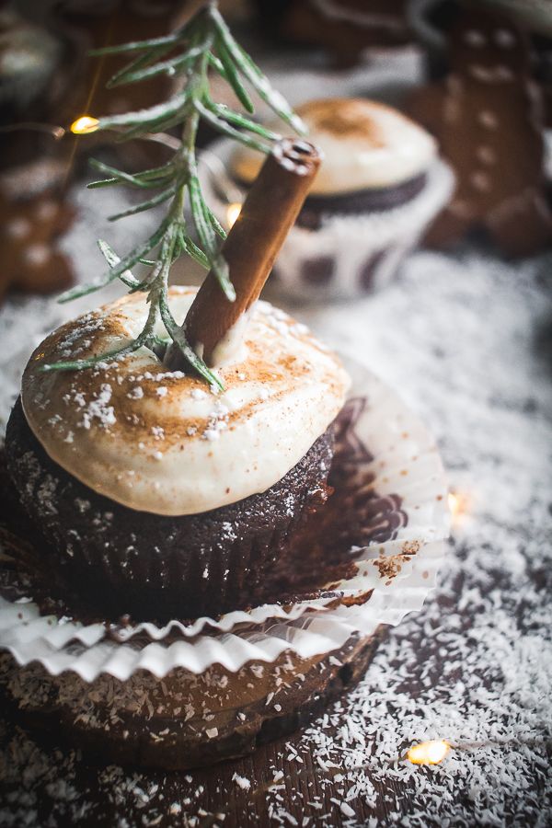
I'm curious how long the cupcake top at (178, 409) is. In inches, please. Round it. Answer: 2
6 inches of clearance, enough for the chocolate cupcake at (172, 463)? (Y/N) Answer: Y
